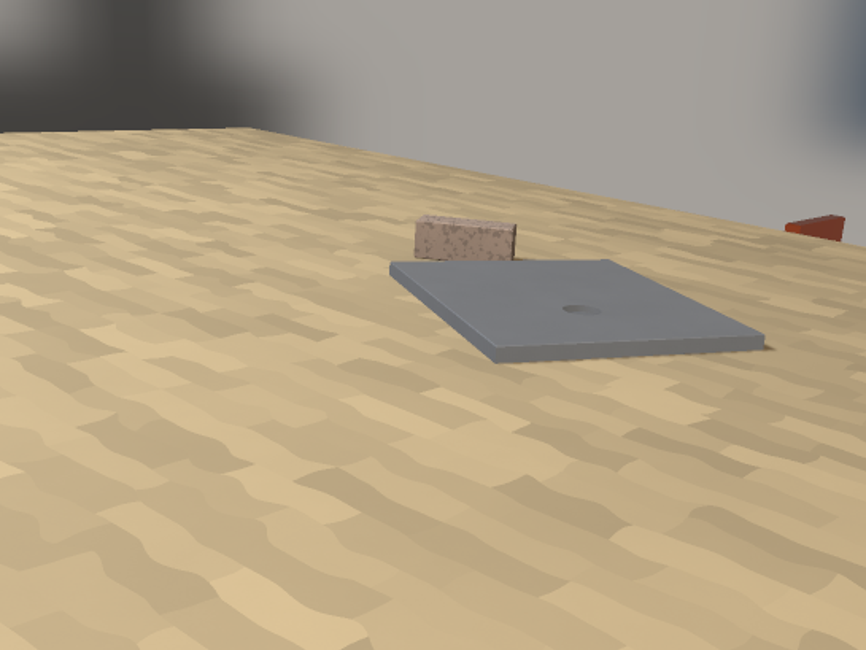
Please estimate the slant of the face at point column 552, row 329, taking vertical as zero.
90°

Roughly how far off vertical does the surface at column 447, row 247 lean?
0°

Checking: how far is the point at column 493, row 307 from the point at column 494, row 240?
14 centimetres

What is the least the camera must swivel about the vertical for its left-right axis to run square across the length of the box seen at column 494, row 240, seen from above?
80°

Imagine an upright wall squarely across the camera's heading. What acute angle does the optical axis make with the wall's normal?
16°

